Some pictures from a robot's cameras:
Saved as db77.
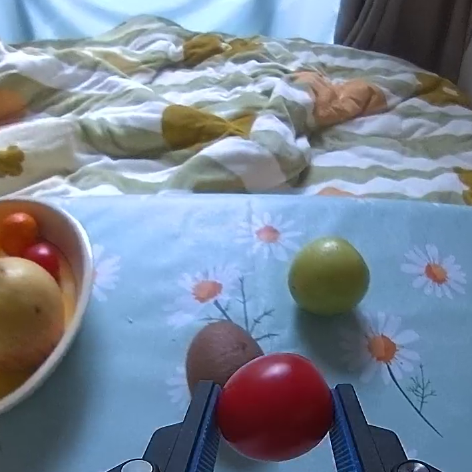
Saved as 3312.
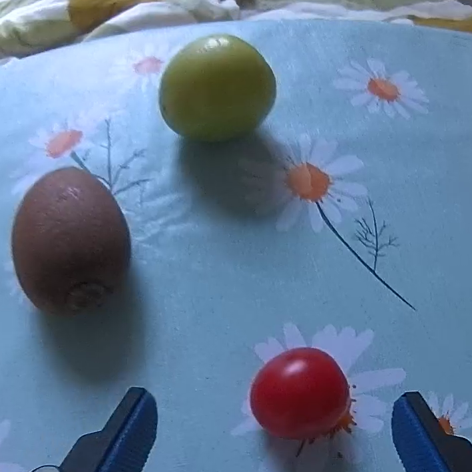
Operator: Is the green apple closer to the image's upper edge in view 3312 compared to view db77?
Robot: Yes
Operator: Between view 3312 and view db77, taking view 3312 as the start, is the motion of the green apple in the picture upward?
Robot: No
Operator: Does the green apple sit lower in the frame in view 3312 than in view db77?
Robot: No
